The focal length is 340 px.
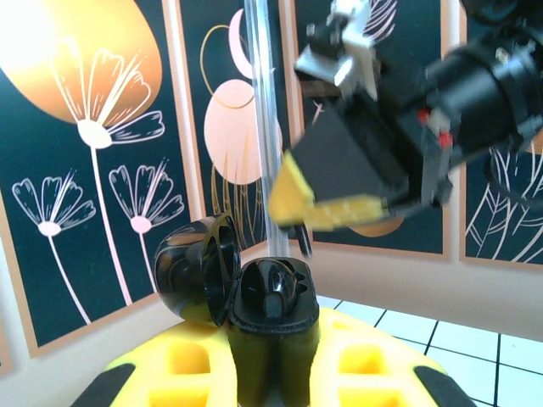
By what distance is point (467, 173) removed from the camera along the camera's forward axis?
25.44 inches

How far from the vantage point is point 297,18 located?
30.73 inches

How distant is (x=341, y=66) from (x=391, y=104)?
2.61 inches

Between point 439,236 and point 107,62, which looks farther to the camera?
point 439,236

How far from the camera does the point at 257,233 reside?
884mm

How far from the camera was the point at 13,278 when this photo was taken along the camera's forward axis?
0.451 meters

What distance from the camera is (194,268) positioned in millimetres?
70

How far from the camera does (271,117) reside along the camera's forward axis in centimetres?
85.8

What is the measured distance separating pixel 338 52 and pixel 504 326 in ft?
2.272

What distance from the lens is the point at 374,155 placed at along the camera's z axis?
6.80 inches

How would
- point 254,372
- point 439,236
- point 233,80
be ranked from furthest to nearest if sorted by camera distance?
point 233,80 → point 439,236 → point 254,372

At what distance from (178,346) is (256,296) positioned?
0.020 metres

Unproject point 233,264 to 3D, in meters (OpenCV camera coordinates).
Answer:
(-0.010, 0.016, 0.093)

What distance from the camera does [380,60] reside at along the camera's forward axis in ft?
0.531

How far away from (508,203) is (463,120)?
1.877ft

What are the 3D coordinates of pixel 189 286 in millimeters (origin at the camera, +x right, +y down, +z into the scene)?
(-17, 17, 70)

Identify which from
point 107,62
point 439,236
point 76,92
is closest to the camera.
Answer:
point 76,92

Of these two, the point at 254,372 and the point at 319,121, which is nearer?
the point at 254,372

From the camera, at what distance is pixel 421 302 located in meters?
0.739

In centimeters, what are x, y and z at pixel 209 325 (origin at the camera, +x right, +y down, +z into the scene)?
(-1.3, 2.7, 7.5)

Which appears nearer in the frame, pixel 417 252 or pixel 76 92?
pixel 76 92

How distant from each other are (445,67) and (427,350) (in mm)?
539

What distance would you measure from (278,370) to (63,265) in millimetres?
536
